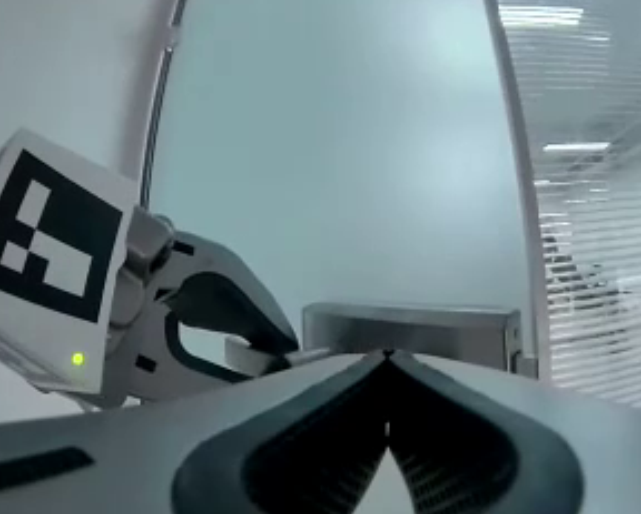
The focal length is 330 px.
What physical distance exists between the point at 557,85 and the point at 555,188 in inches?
10.58

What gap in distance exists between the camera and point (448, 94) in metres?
0.683

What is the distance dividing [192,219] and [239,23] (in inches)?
22.25

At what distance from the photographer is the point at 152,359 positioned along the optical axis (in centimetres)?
18.0

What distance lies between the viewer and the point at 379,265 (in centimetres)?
71.3

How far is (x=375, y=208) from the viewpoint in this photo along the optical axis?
0.719m

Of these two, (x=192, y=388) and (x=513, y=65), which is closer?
(x=192, y=388)

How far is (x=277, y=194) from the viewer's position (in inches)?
30.41

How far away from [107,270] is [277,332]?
0.384 feet

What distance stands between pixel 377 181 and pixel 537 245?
0.375m

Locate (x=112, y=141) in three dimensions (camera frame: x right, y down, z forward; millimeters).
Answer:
(-547, -272, 796)

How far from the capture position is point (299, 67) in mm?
772

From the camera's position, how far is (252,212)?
78.5cm

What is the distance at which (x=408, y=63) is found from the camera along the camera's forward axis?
2.320 feet

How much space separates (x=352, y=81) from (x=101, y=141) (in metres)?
0.646

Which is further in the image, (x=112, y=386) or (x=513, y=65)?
(x=513, y=65)

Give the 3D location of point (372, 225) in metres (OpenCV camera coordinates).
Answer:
(0.111, -0.066, 0.719)

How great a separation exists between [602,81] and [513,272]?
1.828 feet

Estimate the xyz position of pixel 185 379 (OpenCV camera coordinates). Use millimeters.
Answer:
(-74, 67, 184)

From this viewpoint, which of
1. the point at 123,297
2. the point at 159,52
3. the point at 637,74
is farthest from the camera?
the point at 159,52

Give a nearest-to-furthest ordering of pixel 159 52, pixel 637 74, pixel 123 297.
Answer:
pixel 123 297
pixel 637 74
pixel 159 52

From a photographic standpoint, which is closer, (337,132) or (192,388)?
(192,388)

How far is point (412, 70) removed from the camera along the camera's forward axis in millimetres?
704
